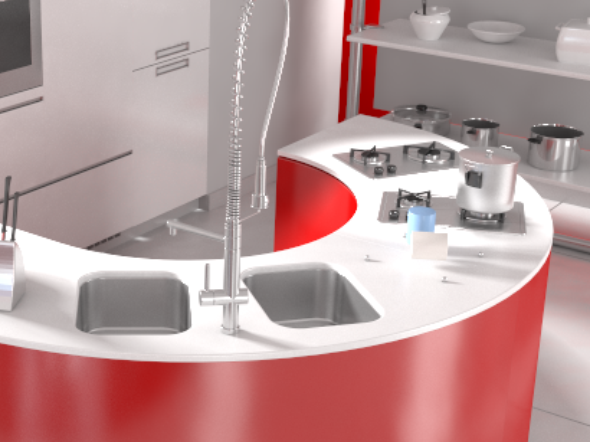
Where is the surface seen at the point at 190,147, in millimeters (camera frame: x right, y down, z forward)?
(-522, -367, 6366)

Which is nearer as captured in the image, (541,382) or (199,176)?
(541,382)

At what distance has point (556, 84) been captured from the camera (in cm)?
649

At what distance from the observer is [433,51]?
6.14 m

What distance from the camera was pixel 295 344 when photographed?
10.7 feet

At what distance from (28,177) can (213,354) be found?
2458 mm

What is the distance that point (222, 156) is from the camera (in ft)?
21.7

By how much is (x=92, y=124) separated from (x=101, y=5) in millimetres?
535

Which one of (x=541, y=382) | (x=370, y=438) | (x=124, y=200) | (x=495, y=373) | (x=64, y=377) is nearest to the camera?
(x=64, y=377)

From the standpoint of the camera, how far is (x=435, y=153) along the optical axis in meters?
4.70

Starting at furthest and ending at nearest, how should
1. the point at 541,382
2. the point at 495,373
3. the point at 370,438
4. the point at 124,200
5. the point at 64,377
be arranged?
the point at 124,200 > the point at 541,382 > the point at 495,373 > the point at 370,438 > the point at 64,377

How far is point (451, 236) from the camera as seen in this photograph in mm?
3995

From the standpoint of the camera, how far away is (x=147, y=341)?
3218 mm

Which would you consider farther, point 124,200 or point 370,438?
point 124,200

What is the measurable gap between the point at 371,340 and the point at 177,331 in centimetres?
66

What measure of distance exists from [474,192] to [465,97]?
9.10ft

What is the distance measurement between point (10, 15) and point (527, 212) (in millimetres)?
2224

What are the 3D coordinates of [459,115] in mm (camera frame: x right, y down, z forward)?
(851, -550, 6816)

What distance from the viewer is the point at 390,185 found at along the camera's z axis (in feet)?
14.5

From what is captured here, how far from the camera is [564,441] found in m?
4.63

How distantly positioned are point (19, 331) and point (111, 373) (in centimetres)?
27

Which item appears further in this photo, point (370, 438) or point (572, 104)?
point (572, 104)

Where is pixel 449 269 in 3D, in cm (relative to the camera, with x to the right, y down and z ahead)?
(44, 14, 375)
